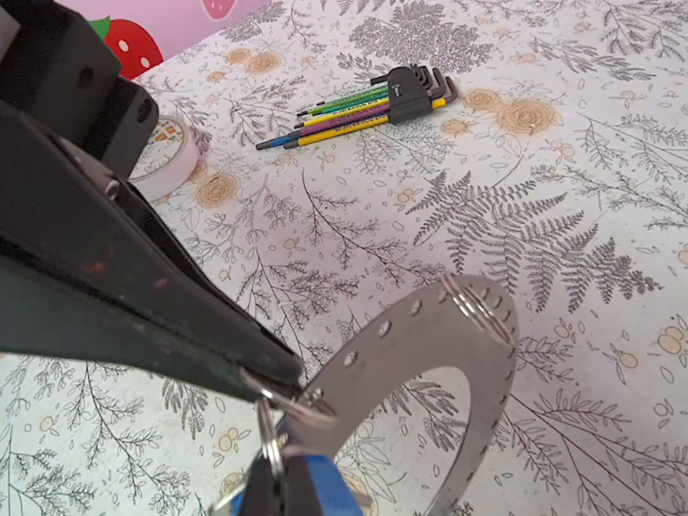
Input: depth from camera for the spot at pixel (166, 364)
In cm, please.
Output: 10.8
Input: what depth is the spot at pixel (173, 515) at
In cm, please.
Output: 30.5
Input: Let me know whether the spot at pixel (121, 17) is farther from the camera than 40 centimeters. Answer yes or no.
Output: Yes
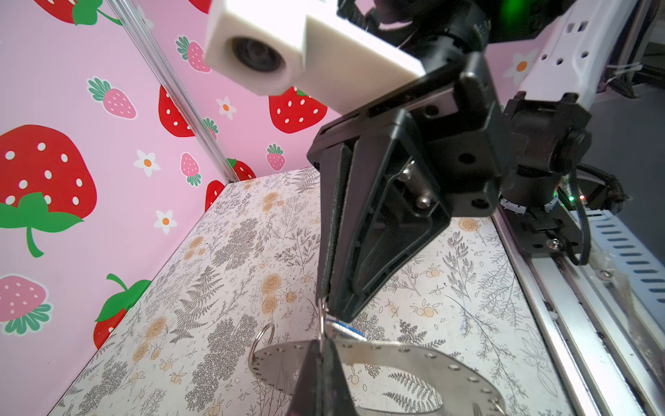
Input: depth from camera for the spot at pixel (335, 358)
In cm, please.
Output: 8.1
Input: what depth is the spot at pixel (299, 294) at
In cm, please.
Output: 38.8
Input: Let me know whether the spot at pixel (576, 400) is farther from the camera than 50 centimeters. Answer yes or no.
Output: No
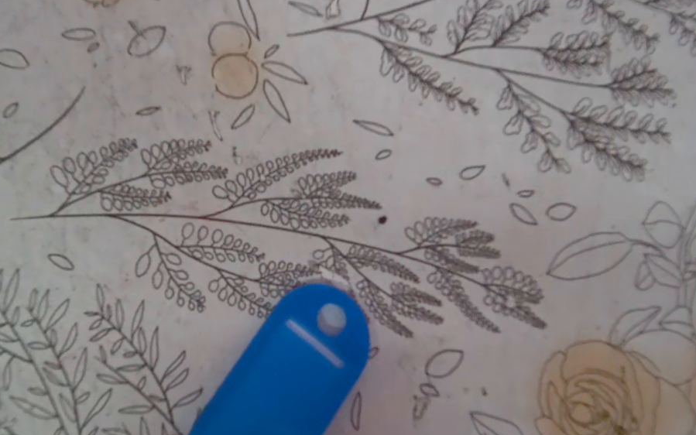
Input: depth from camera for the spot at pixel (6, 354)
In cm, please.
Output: 9.5
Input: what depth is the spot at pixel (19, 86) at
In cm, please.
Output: 10.6
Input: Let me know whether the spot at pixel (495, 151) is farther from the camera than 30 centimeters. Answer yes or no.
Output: No
